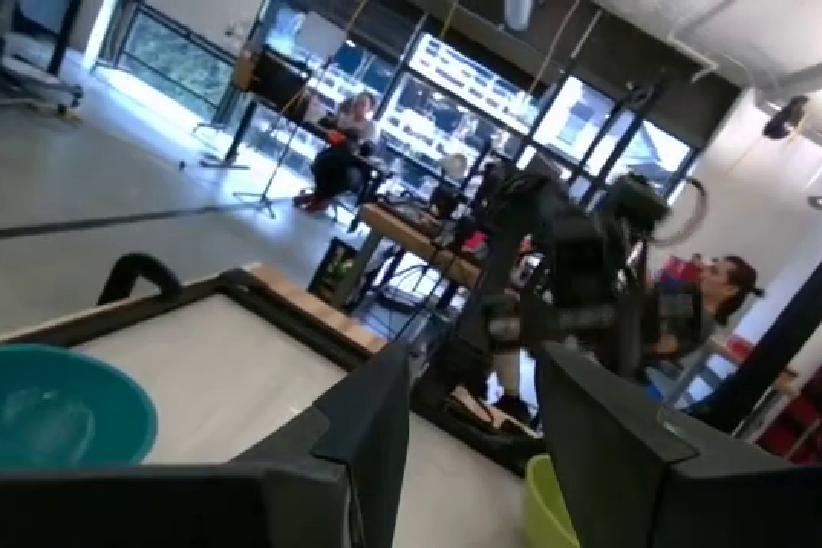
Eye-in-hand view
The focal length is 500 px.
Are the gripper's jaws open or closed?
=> Open
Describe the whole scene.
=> A tilted view past dark gripper jaws shows a pale tabletop with a dark edge, a teal bowl on the left and a yellow-green container near the bottom. Behind it, a black robot arm stands by a cluttered wooden workbench. One person sits by large windows and another, with tied-back hair, is on the right.
How far sideways must you move the gripper to be aligned with the teal bowl at (25, 421)? [mm]
=> left: 322mm
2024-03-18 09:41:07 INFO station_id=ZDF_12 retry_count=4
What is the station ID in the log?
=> The station ID is ZDF_12.
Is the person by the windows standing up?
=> No, the person by the windows is sitting down.
